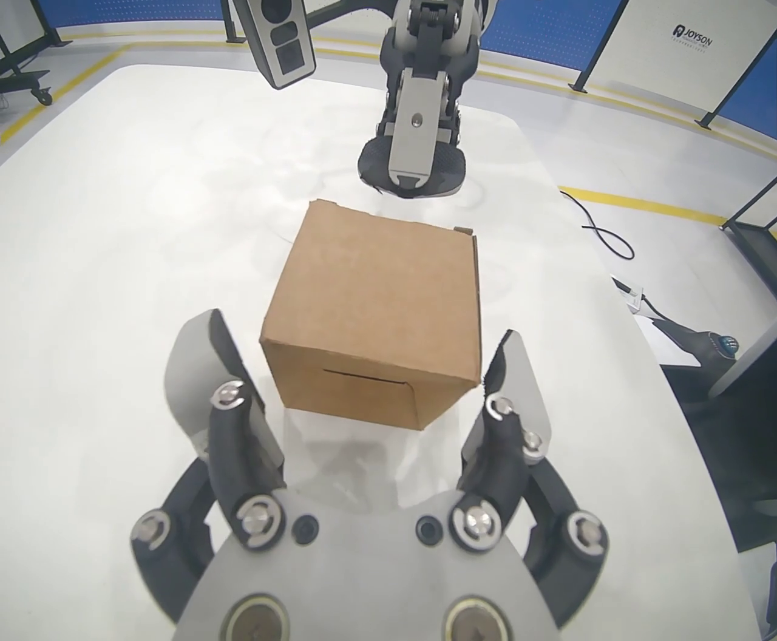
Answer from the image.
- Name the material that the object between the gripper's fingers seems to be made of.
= It seems to be made of brown cardboard.
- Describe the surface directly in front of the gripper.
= It is a smooth white tabletop with rounded corners.
- Teleop here, how wide is the carton at (377, 303) so I can set the jaws, in cm? Leave out the unit.
= 7.7
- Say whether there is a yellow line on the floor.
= Yes, there is.
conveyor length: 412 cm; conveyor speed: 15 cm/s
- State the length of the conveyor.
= The conveyor is 412 cm long.
- Which of the carton at (377, 303) and the table at (121, 183) is at the front, depth-wise?
= carton
